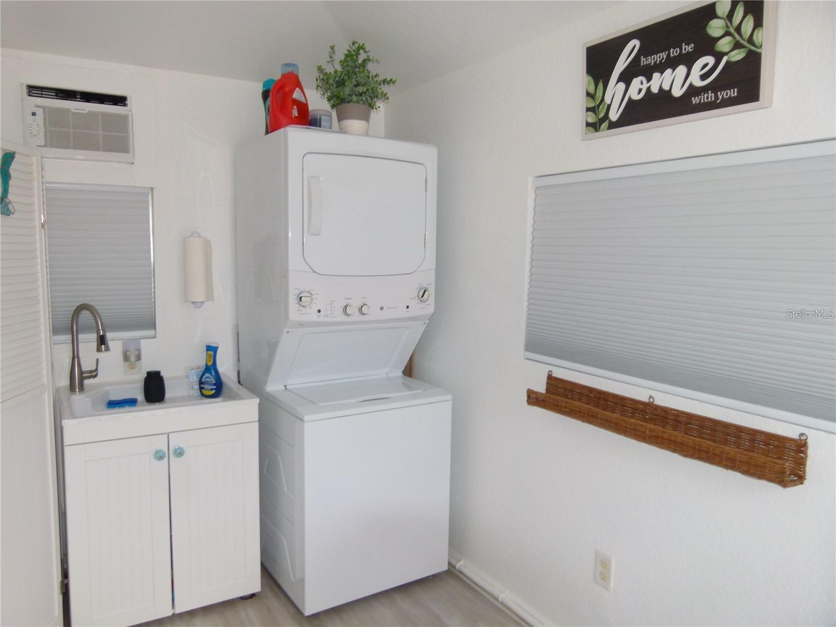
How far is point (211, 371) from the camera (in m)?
2.474
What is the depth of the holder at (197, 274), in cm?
271.6
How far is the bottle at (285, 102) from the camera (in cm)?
246.0
